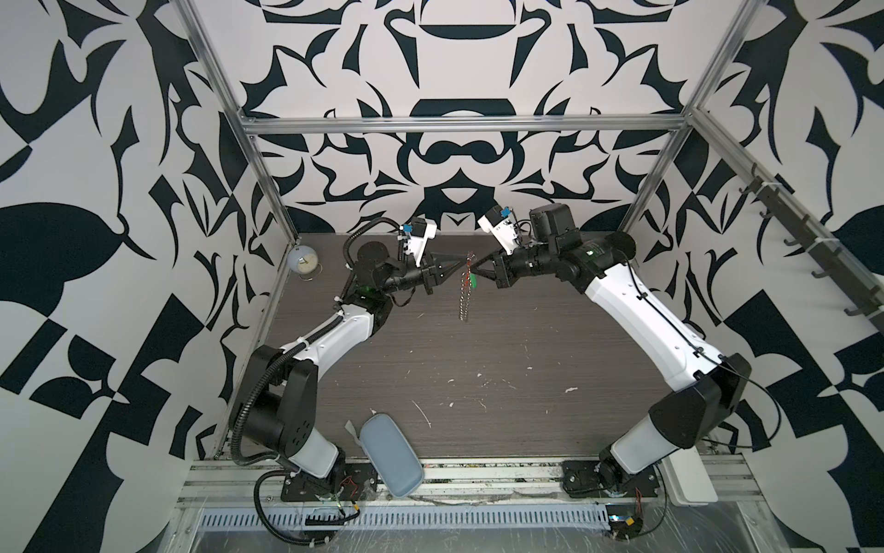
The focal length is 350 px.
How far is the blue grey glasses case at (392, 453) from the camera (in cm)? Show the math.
Edge pixels: (376, 462), (409, 444)
Actual span ≈ 7.8 cm
Apparent span = √((409 − 376)² + (462 − 444)²) = 38 px
Distance = focal length × actual span ÷ apparent span = 350 × 7.8 ÷ 38 = 71.8 cm
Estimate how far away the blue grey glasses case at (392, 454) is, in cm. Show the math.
Edge pixels: (370, 414), (413, 494)
Actual span ≈ 19.1 cm
Apparent span = √((413 − 370)² + (494 − 414)²) = 91 px
Distance = focal length × actual span ÷ apparent span = 350 × 19.1 ÷ 91 = 73.5 cm
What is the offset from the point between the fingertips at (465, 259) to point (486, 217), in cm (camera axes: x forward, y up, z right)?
-7.6, 7.8, 3.5
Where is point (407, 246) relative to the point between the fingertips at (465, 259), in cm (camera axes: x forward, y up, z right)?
-5.0, 2.4, -11.8
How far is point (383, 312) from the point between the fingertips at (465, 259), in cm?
20.6
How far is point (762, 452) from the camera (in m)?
0.75
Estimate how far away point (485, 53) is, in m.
0.84
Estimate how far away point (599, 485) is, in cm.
73.6
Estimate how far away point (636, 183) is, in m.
1.14
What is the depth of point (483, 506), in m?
0.73
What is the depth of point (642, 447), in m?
0.58
